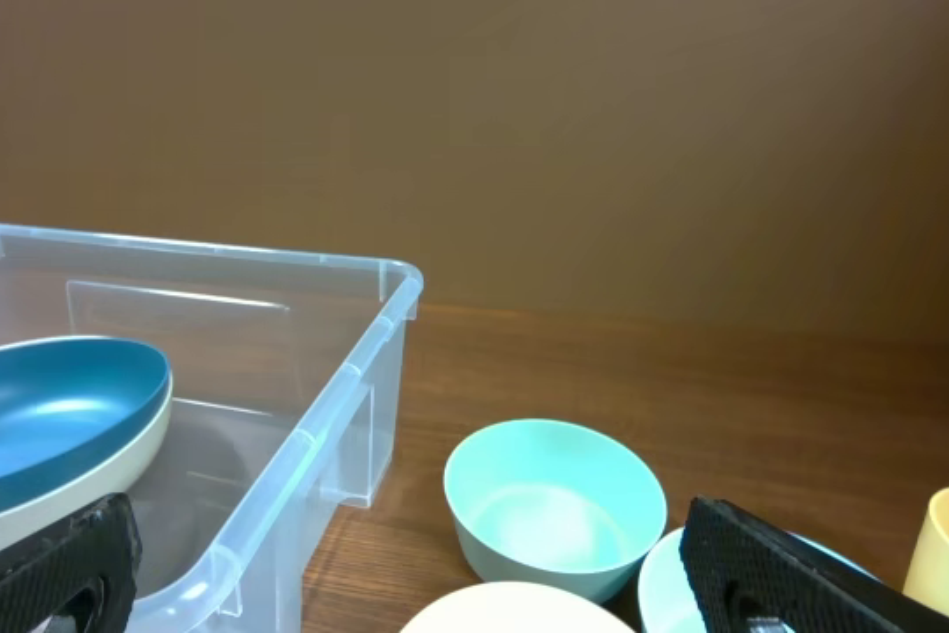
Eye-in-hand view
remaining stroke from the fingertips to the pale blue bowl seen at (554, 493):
21.3cm
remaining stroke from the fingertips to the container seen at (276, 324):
29.4cm
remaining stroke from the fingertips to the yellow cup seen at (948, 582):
9.7cm
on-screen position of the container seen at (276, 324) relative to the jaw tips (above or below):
above
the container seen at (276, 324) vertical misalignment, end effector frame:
down by 10.4cm
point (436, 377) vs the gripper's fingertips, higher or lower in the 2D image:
higher
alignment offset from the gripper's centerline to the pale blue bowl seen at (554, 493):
right by 8.1cm; down by 18.4cm
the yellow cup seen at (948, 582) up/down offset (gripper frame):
down by 12.7cm
